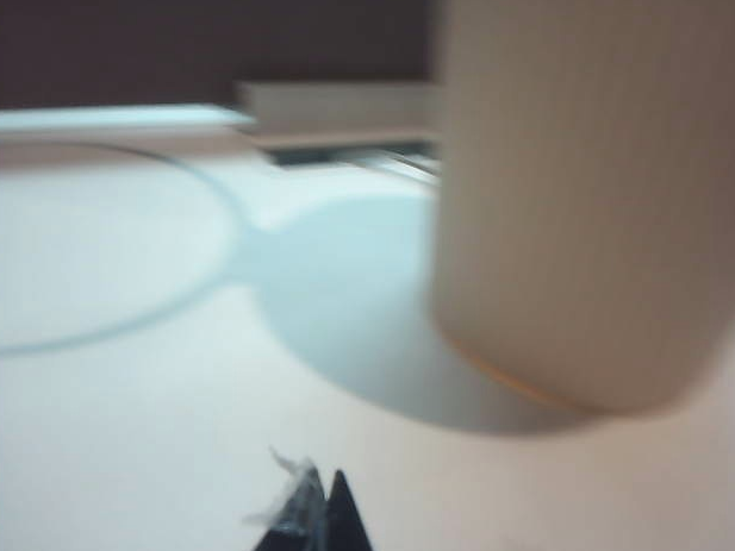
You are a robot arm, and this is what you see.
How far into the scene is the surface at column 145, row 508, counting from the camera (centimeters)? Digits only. 23.5
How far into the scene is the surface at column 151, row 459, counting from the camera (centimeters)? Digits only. 25.5
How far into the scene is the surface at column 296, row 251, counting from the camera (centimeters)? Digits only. 42.0
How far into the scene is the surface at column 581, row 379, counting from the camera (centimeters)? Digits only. 29.7
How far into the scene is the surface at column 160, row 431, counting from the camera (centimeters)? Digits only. 26.9
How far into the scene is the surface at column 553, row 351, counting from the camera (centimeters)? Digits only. 29.2
